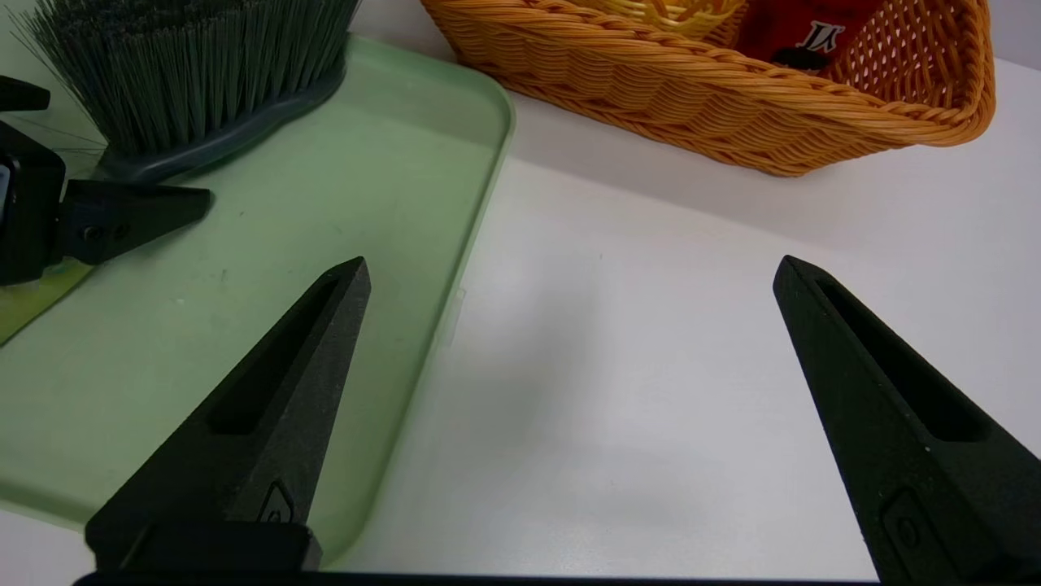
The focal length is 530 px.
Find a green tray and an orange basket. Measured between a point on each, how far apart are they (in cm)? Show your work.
Green tray: pixel (367, 181), depth ≈ 27.7 cm
Orange basket: pixel (778, 120), depth ≈ 25.6 cm
Offset across the image ≈ 20.8 cm
Depth offset = 27.7 - 25.6 = 2.1 cm
Total distance = √(offset across the image² + depth offset²) = √(20.8² + 2.1²) = 20.9 cm
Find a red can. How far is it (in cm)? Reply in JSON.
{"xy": [797, 31], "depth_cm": 26.5}
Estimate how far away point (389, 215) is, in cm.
27.1
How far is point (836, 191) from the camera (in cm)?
31.8
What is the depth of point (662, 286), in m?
0.278
